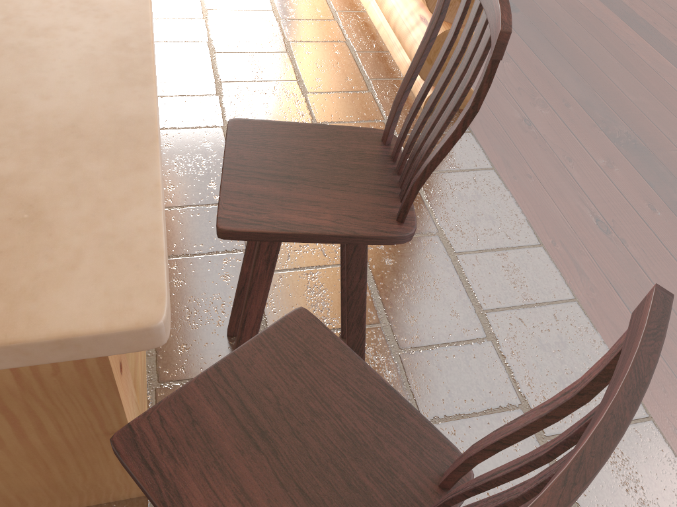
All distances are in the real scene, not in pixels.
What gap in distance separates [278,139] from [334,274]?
0.95 meters

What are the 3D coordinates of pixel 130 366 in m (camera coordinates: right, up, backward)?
(-0.59, -0.32, -1.67)

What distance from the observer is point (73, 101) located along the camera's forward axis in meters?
0.74

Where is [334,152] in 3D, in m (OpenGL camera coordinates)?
(-0.01, 0.24, -1.39)

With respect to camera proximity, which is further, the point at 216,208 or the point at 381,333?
the point at 216,208

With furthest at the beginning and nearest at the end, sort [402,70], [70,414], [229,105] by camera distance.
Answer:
[402,70]
[229,105]
[70,414]

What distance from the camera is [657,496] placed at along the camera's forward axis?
5.95 feet

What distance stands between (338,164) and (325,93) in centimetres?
188

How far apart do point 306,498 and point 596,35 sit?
4.12 m

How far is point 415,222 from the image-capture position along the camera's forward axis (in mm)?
1262

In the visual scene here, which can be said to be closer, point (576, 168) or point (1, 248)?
point (1, 248)

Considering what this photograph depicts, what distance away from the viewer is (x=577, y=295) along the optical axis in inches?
92.6

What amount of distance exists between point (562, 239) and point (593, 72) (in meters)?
1.65

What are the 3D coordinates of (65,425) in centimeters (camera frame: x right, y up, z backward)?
(-59, -37, -127)

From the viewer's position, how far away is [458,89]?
111 cm

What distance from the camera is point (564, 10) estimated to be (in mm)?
4265

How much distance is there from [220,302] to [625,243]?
1.78 metres

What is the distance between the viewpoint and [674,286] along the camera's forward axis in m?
2.45

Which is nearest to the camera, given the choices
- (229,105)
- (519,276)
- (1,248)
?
(1,248)

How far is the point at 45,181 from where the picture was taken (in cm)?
64

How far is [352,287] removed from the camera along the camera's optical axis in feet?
4.75

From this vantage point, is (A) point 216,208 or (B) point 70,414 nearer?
(B) point 70,414

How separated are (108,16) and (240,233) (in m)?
0.46
